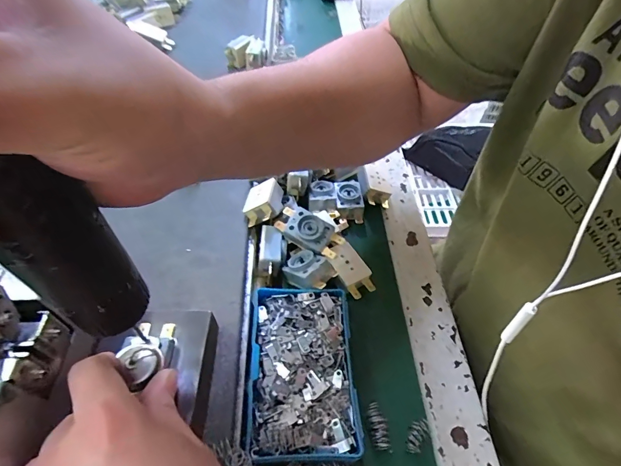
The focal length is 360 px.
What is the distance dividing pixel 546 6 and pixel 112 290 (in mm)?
273

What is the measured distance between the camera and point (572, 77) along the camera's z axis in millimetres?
193

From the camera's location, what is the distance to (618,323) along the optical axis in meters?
0.193

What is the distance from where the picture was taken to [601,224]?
0.673 ft

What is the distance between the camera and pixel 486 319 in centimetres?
28.1

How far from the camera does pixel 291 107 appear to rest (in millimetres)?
173

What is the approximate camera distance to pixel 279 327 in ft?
0.885

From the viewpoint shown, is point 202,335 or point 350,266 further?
point 350,266

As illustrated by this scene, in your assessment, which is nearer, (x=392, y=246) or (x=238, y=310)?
(x=238, y=310)

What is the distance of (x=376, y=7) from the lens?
3.602 feet

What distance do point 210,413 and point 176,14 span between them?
1.824 feet

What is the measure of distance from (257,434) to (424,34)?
283 millimetres

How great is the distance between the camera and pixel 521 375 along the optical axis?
0.829 ft

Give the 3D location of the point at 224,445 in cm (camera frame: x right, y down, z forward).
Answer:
(-4.8, 12.0, 20.4)

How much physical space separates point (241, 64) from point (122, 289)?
390mm

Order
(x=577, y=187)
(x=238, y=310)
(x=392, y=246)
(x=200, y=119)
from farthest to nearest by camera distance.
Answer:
(x=392, y=246) > (x=238, y=310) > (x=577, y=187) > (x=200, y=119)

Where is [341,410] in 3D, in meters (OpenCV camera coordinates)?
(0.021, 0.116, 0.238)

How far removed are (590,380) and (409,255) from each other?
15.6 cm

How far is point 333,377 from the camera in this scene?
0.824 feet

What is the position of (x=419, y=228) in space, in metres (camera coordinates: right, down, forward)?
(0.107, -0.005, 0.355)

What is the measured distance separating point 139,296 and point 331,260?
16.4 cm

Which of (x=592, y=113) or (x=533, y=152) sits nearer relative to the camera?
(x=592, y=113)

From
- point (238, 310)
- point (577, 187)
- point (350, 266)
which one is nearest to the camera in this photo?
point (577, 187)
